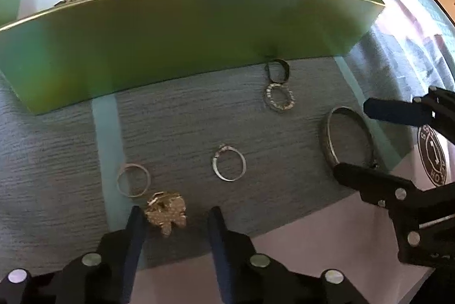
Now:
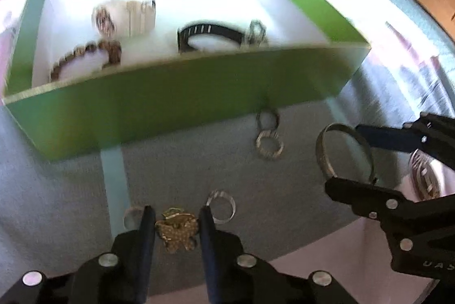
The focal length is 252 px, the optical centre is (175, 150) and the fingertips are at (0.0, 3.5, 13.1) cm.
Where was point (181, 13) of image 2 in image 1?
out of view
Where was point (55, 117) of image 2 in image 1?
[40, 59]
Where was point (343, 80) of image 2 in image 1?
[353, 38]
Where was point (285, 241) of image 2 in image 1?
[294, 206]
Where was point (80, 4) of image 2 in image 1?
out of view
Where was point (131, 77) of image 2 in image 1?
[125, 6]
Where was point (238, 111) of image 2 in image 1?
[245, 59]
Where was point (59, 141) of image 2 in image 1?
[46, 91]
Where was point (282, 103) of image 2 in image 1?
[291, 56]
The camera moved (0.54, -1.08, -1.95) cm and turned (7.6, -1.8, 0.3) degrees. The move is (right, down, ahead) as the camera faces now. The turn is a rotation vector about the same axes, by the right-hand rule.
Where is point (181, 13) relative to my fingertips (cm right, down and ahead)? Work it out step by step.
In image 1: out of view, so can't triangulate
Depth ≈ 25.7 cm
Right of the camera ≈ 0.8 cm
Down from the camera ≈ -15.6 cm
Offset = (right, down, depth) − fingertips = (0.8, -15.6, 25.7) − (0.0, 3.5, 13.1) = (0.8, -19.1, 12.6) cm
Would the fingertips close on that exact spot? no
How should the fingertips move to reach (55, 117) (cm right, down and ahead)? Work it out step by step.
In image 1: (40, 59)
Lens distortion: too large to triangulate
Depth ≈ 12.7 cm
Right of the camera ≈ -6.6 cm
Down from the camera ≈ -1.8 cm
Offset = (right, down, depth) − fingertips = (-6.6, -1.8, 12.7) − (0.0, 3.5, 13.1) = (-6.6, -5.3, -0.4) cm
Would the fingertips close on that exact spot? no
